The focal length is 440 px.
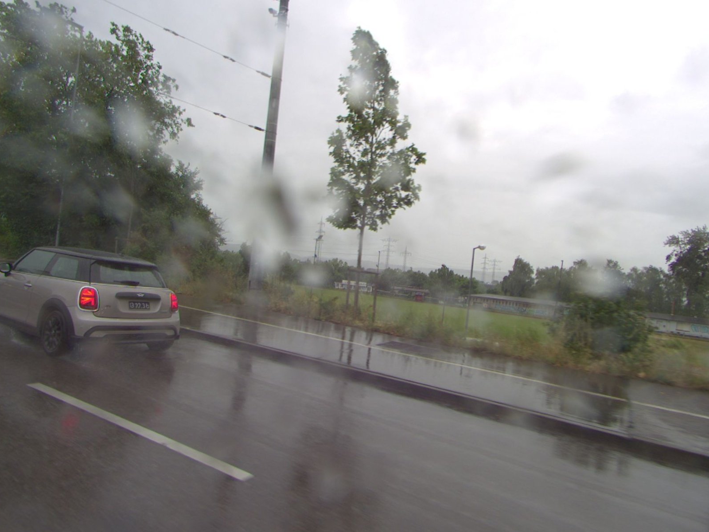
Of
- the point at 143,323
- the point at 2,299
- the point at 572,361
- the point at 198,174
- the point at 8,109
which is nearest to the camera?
the point at 143,323

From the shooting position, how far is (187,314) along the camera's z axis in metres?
6.35

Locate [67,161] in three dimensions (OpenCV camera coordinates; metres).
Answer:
(-13.63, -4.76, 21.28)

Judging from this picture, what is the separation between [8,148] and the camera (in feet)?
82.6

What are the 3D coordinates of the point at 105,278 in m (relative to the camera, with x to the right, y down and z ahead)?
(-3.22, 0.16, 5.75)

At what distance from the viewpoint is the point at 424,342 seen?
35.4ft

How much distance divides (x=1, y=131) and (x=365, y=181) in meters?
23.2

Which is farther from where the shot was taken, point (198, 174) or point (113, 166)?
point (198, 174)

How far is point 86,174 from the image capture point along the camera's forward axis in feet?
69.9

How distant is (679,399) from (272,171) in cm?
1269

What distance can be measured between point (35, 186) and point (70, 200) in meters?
4.11

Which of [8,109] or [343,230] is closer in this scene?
[343,230]

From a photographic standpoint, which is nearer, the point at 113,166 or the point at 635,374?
the point at 635,374

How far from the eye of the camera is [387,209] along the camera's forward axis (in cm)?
1311

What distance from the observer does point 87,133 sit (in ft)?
66.6

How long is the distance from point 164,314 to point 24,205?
24.0 meters

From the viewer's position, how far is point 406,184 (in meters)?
12.0

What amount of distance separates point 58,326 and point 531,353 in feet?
29.1

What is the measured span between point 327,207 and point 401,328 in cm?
420

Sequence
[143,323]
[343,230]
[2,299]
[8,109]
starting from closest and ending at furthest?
[143,323] < [2,299] < [343,230] < [8,109]

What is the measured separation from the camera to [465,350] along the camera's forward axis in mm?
10353

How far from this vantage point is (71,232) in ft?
77.8

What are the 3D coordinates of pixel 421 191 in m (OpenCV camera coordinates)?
(1.90, -2.02, 12.43)
